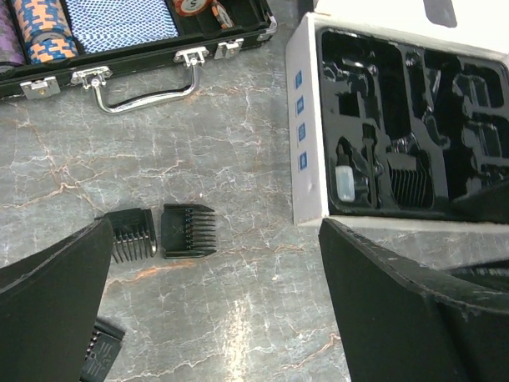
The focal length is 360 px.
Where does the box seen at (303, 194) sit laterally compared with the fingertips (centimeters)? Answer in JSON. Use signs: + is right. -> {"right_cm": 8}
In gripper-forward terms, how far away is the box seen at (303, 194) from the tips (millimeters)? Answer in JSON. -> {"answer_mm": 133}
